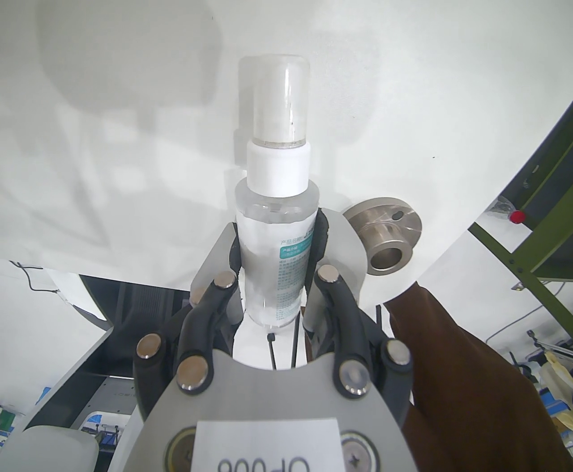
Calculate the distance from pixel column 396, row 304 to pixel column 147, row 132. Report lengths in m.
Answer: ~0.607 m
How far away from the viewer does pixel column 68, row 114 sit? Report lengths in m.
Answer: I'd say 0.092 m.
how far is pixel column 465, row 434 from pixel column 441, row 395 in real life
Report lengths in m.
Answer: Close to 0.064 m.
Which sits further from the lens, pixel column 76, row 33 or pixel column 396, row 304?
Answer: Looks like pixel column 396, row 304.
